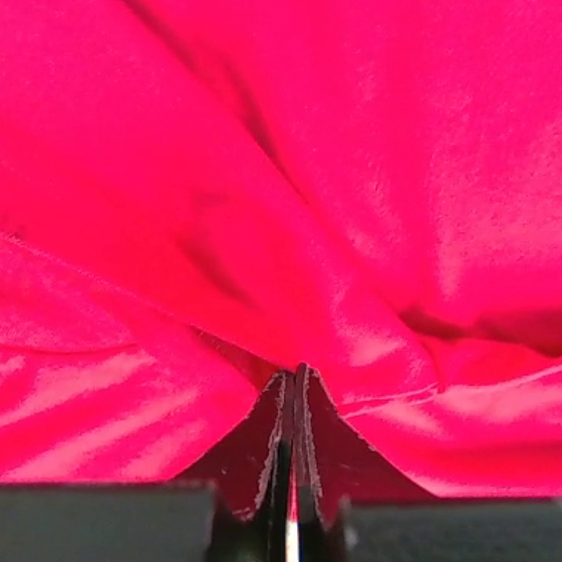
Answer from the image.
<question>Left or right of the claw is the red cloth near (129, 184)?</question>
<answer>Left.</answer>
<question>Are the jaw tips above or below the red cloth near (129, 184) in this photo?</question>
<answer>Below.</answer>
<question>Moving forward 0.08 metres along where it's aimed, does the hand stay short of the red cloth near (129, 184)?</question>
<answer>No.</answer>
